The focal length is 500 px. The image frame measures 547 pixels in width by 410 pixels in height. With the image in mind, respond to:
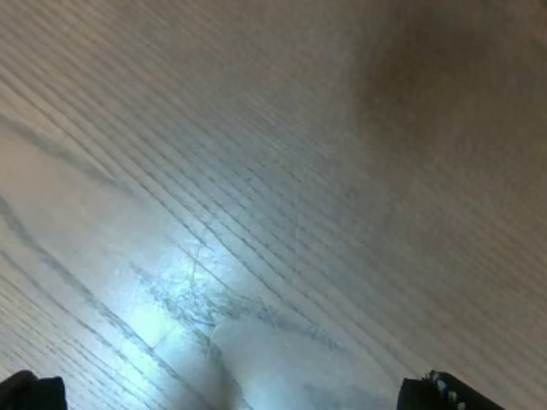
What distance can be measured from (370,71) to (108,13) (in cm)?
14.3

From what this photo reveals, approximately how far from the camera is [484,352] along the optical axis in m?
0.27

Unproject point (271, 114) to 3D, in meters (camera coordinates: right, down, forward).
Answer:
(-0.001, -0.047, 0.266)

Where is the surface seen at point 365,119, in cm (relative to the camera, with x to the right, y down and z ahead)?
(4.6, -4.3, 26.1)

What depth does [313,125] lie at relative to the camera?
0.27 m

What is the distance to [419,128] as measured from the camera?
25.9 centimetres

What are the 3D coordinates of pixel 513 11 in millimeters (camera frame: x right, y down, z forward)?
(112, -91, 248)

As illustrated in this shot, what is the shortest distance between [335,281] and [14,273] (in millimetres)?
194

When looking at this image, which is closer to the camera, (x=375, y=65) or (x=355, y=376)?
(x=375, y=65)

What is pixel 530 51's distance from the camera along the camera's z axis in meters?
0.25

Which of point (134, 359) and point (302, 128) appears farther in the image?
point (134, 359)

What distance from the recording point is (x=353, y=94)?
261 millimetres

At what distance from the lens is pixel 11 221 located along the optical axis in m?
0.29

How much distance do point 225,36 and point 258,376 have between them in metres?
0.19

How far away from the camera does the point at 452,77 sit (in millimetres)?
254

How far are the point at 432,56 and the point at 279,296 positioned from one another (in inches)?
5.75

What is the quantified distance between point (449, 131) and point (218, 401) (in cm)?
19.7

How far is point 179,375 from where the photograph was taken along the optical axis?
0.955ft

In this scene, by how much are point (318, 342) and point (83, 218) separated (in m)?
0.15

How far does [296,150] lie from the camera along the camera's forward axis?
0.27 meters

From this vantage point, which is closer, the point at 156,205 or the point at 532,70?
the point at 532,70
